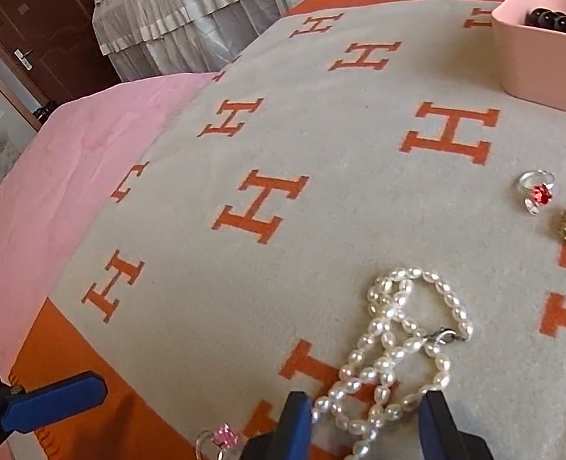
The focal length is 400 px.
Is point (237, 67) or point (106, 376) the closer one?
point (106, 376)

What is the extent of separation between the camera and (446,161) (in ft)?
0.573

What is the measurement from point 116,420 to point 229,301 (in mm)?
89

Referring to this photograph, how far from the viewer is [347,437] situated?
0.120 meters

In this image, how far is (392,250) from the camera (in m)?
0.158

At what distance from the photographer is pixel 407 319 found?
0.436 feet

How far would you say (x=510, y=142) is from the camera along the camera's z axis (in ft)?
0.538

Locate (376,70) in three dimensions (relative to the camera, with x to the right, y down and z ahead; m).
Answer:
(0.059, -0.113, 0.254)

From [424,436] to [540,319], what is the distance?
0.059m

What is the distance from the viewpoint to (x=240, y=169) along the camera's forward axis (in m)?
0.247

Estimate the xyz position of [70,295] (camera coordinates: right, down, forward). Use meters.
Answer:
(-0.166, 0.041, 0.271)

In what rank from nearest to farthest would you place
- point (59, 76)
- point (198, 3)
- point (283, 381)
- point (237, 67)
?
point (283, 381) < point (237, 67) < point (198, 3) < point (59, 76)

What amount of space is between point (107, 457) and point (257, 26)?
1372 millimetres

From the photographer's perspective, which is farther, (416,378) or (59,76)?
(59,76)

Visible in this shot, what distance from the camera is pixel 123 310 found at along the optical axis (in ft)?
0.731

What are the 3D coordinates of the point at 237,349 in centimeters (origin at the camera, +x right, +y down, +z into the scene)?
(-2.1, 5.1, 16.5)

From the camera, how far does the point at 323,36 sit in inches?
13.01

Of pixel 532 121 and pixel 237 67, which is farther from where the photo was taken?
pixel 237 67

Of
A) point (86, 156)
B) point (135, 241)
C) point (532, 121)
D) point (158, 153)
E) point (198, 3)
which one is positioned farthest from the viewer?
point (198, 3)

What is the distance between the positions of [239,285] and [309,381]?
0.063 m

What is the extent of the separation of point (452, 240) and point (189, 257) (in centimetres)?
13.9

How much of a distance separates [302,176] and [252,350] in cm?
9.7

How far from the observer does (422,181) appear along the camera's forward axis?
0.173 meters
